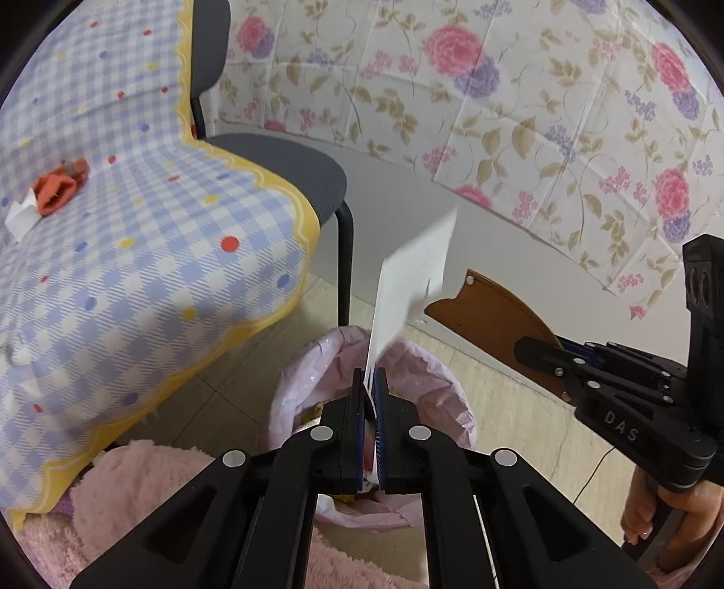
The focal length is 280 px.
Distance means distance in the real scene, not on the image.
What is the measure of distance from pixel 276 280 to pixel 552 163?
493 mm

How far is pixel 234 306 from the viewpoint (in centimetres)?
20.8

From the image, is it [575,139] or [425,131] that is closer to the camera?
[575,139]

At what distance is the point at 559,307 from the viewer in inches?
20.91

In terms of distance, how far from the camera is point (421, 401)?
42.5cm

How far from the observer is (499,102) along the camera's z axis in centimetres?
34.3

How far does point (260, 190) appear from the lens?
23.8 centimetres

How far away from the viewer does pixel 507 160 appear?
0.407 metres

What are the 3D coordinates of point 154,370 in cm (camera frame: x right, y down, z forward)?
(-15.5, 4.6, 16.0)

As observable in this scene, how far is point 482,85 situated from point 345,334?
0.484 m

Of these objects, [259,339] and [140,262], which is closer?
[140,262]

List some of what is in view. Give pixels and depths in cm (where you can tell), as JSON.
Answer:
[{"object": "white paper sheet", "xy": [412, 290]}, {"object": "blue checked cloth", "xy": [136, 227], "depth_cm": 17.9}, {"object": "pink fluffy rug", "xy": [136, 490]}, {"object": "pink liner", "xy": [435, 363], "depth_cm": 39.4}, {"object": "white scrap", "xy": [21, 222]}, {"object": "orange scrap", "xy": [59, 184]}]

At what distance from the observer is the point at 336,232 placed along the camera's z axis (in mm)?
701

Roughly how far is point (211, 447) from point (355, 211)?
0.624 meters

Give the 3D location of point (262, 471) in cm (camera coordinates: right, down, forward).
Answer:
(-2.9, 4.6, 6.5)

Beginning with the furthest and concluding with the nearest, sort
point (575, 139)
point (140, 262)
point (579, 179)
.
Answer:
point (579, 179)
point (575, 139)
point (140, 262)

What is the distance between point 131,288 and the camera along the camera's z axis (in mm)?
145

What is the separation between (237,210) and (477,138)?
1.416 feet
